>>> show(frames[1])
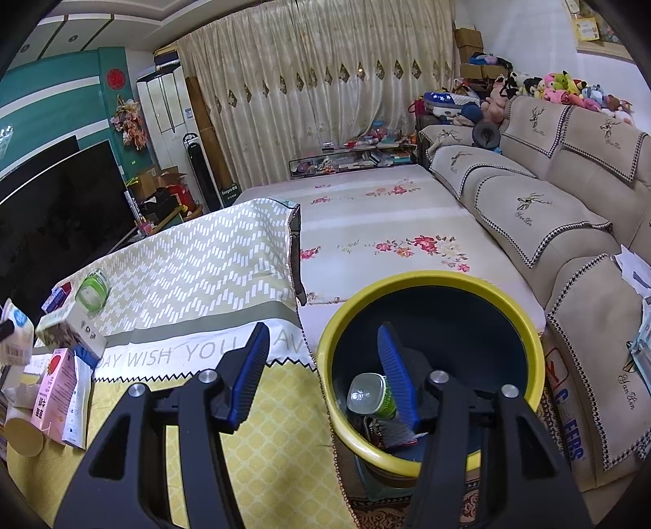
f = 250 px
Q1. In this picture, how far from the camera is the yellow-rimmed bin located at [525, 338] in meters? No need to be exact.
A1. Looks like 0.2 m.

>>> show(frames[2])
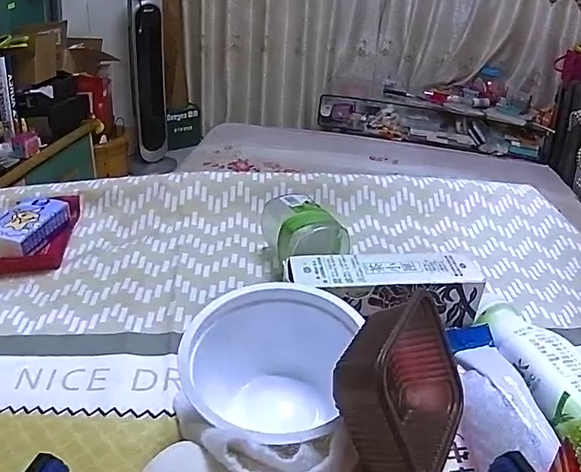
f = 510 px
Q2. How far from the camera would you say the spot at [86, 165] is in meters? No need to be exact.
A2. Estimated at 2.1 m.

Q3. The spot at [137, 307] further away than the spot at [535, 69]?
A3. No.

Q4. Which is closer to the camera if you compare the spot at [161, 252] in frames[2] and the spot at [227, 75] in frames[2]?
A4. Should be the spot at [161, 252] in frames[2].

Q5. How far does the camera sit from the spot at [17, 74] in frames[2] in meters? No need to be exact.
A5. The spot at [17, 74] in frames[2] sits about 1.8 m away.

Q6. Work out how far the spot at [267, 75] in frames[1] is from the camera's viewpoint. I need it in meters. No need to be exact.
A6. Roughly 2.0 m.

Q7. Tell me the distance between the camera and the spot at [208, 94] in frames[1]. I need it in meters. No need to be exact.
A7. 2.1 m from the camera.

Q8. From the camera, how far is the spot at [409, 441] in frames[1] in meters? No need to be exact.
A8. Around 0.3 m.

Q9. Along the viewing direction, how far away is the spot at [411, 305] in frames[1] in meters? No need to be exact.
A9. Around 0.3 m.

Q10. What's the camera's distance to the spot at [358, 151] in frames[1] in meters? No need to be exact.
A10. Roughly 2.3 m.

